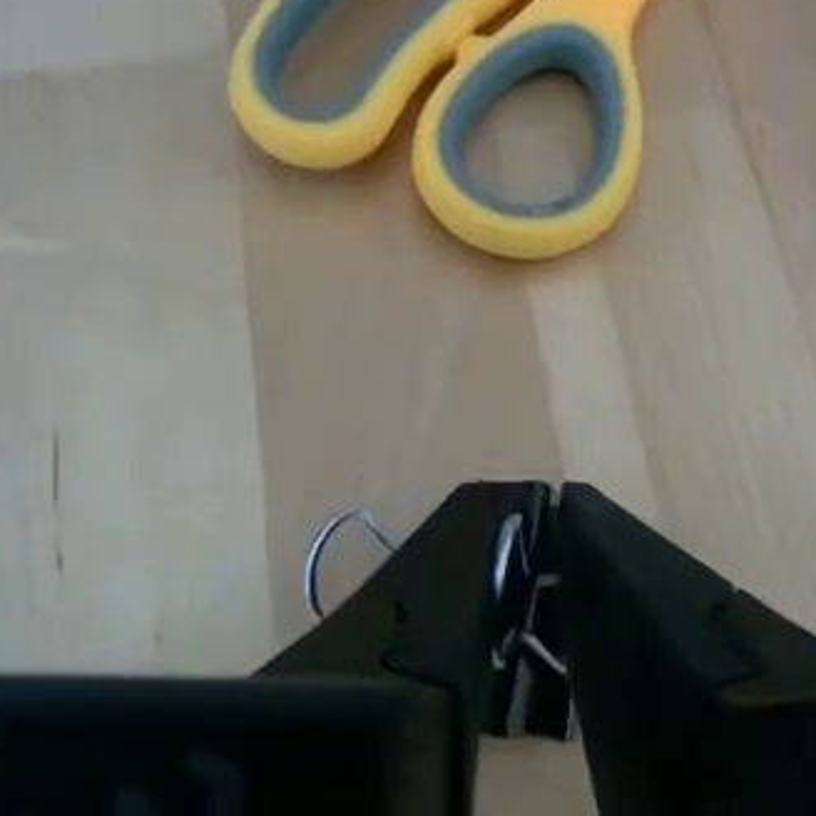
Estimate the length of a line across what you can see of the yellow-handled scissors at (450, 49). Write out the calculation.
Physical size ≈ 6.9 cm
Opposite edges: (263, 0), (638, 99)
Size in the image = √((638 - 263)² + (99 - 0)²) = 388 px
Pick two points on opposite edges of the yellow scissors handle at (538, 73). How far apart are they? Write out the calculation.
Physical size ≈ 3.3 cm
Opposite edges: (459, 53), (640, 100)
Size in the image = √((640 - 459)² + (100 - 53)²) = 187 px
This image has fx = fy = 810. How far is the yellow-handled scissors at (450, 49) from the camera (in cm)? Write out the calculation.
Distance = focal length × physical size / size in the image = 810 × 6.9 / 388 = 14.4 cm
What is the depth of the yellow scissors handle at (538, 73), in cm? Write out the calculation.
Distance = focal length × physical size / size in the image = 810 × 3.3 / 187 = 14.3 cm
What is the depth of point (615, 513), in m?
0.094
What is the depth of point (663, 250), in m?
0.143
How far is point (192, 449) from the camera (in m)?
0.127
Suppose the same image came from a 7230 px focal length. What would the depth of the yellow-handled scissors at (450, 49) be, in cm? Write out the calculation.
Distance = focal length × physical size / size in the image = 7230 × 6.9 / 388 = 128.6 cm
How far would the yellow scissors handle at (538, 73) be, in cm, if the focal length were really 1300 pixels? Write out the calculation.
Distance = focal length × physical size / size in the image = 1300 × 3.3 / 187 = 22.9 cm
